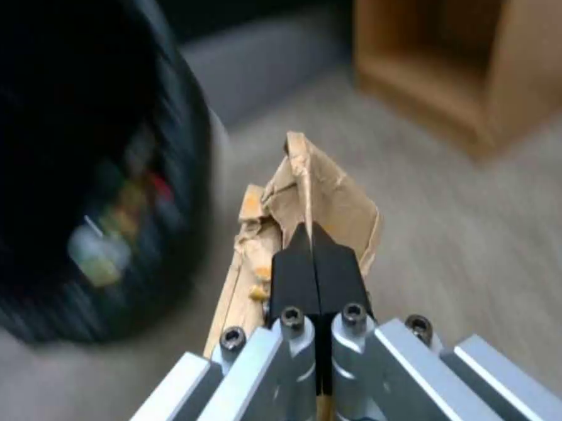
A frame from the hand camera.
### How far is it from the surface at 552,314 over to the surface at 539,92? (Unit: metres)
0.396 metres.

### What is the depth value of the surface at 549,357? (Unit: metres)
0.364 metres.

### Roughly how far is the surface at 552,313 from the surface at 216,12 in the actual scene? (Unit: metres)
0.747 metres.

### From the camera, how far is the surface at 216,12? (Unit: metres)
0.723 metres.

